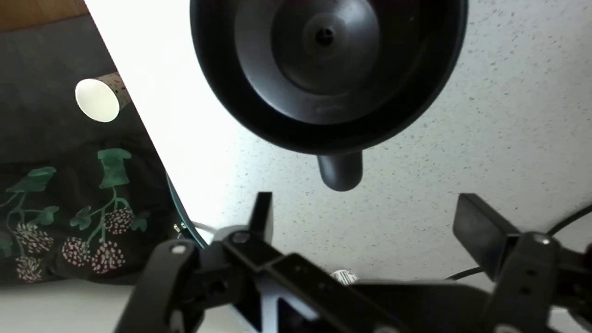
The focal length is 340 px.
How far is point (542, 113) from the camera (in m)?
0.356
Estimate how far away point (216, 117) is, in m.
0.381
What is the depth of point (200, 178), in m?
0.427
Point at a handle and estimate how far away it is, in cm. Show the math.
Position in the image: (340, 167)
Endpoints: (320, 174), (362, 170)
Apparent size = √((362 - 320)² + (174 - 170)²) = 42 px
Physical size ≈ 2.7 cm
Depth = focal length · physical size / apparent size = 340 · 2.7 / 42 = 21.9 cm
